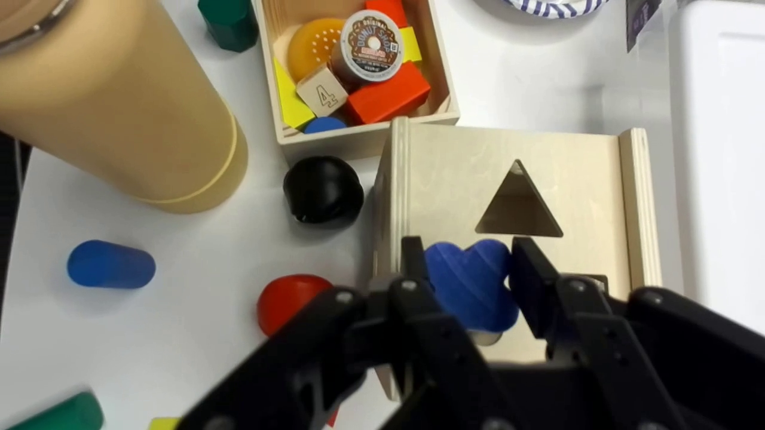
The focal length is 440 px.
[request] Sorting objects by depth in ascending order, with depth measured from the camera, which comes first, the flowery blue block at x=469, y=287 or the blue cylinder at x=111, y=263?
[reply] the flowery blue block
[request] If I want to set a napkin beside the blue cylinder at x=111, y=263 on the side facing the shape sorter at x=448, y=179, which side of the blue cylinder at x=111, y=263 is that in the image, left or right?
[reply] right
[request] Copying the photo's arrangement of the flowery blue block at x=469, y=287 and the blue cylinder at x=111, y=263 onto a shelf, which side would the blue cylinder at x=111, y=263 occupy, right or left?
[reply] left
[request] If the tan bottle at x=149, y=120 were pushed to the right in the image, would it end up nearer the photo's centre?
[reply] yes
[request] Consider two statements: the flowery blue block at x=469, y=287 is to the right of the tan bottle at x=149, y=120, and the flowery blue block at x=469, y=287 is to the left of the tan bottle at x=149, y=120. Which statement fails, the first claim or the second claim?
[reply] the second claim
